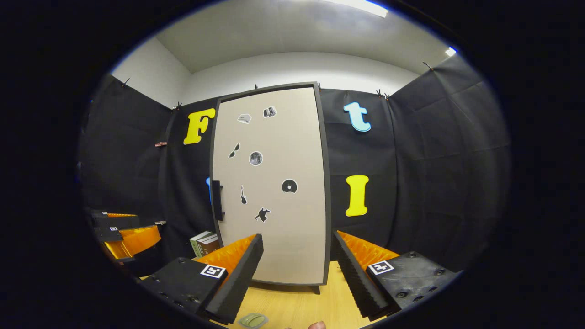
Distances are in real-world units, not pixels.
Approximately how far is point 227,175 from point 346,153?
0.762 metres

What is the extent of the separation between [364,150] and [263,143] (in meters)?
0.764

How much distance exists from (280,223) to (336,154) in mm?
676

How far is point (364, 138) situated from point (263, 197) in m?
0.845

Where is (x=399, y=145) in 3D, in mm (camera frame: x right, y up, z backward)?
(782, 189, -869)

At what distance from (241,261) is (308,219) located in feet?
1.035

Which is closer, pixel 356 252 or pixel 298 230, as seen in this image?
pixel 356 252

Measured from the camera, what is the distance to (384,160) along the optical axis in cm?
90.7

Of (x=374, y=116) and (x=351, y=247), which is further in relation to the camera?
(x=374, y=116)

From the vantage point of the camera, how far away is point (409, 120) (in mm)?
729

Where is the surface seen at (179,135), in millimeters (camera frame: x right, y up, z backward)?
(-778, 253, -759)

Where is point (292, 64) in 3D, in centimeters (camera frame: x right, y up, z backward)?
(-0.7, 105.9, -100.6)

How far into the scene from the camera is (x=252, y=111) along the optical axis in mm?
417

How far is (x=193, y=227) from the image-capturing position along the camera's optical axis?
711 mm

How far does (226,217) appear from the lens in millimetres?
400

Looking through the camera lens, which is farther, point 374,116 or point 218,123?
point 374,116

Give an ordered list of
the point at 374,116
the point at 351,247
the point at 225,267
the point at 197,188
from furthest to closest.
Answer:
the point at 374,116 > the point at 197,188 > the point at 351,247 > the point at 225,267

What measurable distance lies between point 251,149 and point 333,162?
0.629m

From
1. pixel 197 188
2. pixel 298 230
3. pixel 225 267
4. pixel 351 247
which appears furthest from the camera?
pixel 197 188

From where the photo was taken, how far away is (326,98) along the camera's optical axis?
925mm

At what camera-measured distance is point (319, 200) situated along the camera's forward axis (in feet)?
1.265

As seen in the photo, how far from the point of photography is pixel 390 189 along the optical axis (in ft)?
2.925

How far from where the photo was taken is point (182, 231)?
66.3cm
